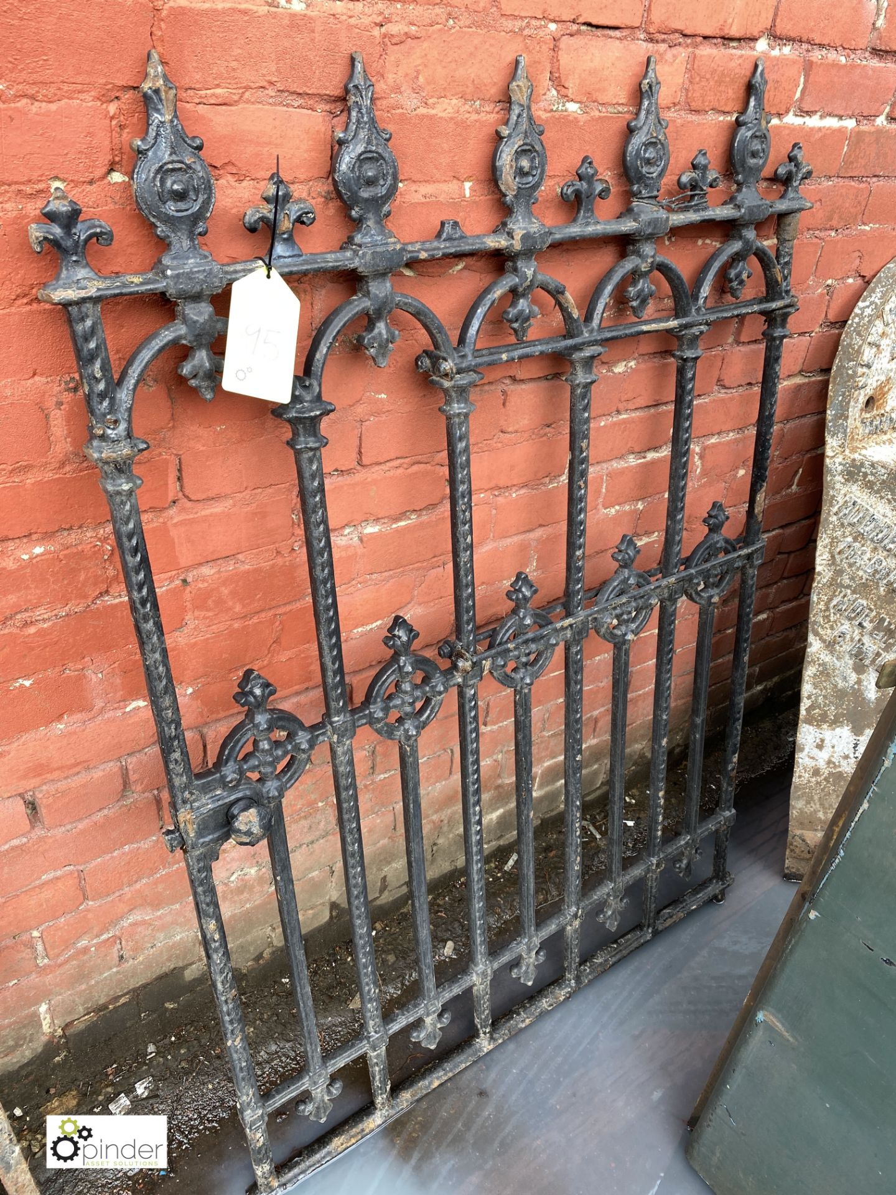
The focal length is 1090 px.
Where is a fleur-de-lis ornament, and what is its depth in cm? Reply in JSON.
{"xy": [646, 141], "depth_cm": 128.1}
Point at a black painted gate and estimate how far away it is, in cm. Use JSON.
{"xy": [475, 645], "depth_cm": 127.7}
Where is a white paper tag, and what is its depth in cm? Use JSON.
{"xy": [262, 337], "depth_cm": 100.0}
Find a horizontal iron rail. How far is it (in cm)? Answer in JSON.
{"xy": [397, 256], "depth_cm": 108.1}
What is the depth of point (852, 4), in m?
1.480
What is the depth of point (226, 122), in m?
1.032
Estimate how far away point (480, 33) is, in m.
1.146
